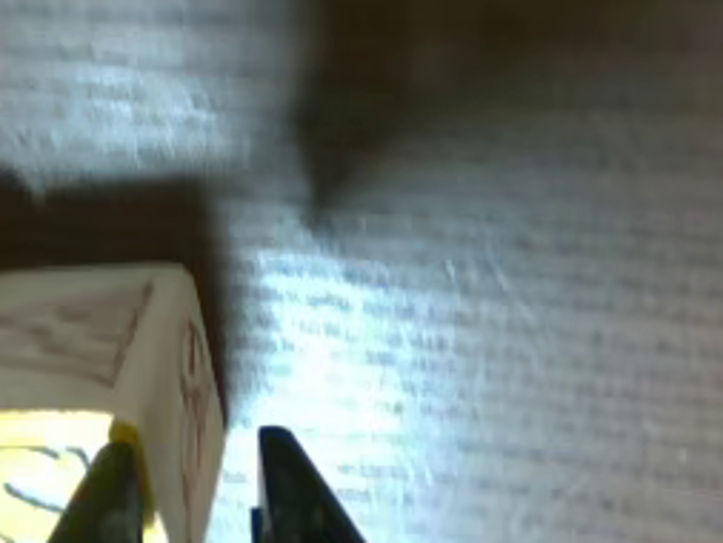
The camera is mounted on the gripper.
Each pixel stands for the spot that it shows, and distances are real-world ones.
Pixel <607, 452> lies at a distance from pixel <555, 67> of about 2.0 in.
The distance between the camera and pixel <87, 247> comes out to 4.6 in.
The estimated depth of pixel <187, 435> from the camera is 4.4 in.
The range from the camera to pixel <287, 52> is 4.1 in.
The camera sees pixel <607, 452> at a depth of 5.1 in.
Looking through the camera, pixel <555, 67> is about 4.1 in away.
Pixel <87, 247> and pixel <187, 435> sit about 1.1 in from each other.
